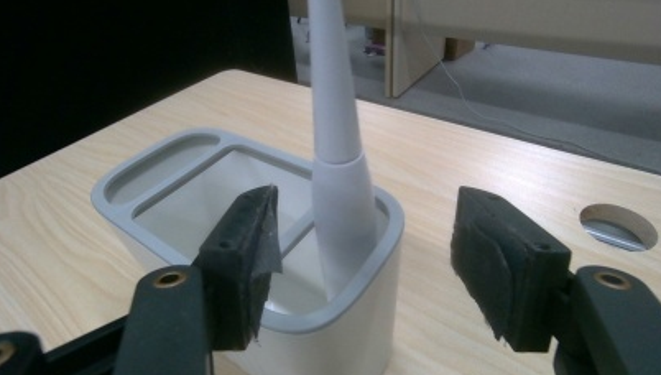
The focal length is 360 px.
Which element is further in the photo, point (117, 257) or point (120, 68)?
point (120, 68)

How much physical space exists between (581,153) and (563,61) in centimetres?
83.0

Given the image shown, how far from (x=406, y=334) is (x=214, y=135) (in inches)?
6.67

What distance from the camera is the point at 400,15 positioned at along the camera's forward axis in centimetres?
148.4

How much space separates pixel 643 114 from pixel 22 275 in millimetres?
1929

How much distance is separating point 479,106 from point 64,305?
163.3cm

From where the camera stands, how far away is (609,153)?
126.6 centimetres

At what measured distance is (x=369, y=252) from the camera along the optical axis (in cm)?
13.7

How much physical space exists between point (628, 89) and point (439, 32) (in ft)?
3.016

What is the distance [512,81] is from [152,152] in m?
1.881

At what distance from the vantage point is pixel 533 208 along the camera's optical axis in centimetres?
29.4

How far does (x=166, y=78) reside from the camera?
1.008 meters

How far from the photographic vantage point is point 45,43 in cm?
76.3

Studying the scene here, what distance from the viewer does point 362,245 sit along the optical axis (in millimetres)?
133

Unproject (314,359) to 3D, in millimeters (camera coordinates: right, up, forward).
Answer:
(-6, -61, 127)

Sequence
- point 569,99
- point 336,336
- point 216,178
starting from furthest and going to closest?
point 569,99 > point 216,178 > point 336,336

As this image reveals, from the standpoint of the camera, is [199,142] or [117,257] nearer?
[199,142]

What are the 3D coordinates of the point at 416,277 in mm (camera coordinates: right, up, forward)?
(62, -64, 254)

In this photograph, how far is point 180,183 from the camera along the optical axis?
0.602ft

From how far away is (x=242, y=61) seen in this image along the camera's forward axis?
120.0 centimetres

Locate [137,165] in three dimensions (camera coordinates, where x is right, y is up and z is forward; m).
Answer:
(-0.105, 0.012, 0.195)

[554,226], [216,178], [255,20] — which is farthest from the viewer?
[255,20]

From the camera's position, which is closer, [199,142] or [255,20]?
[199,142]
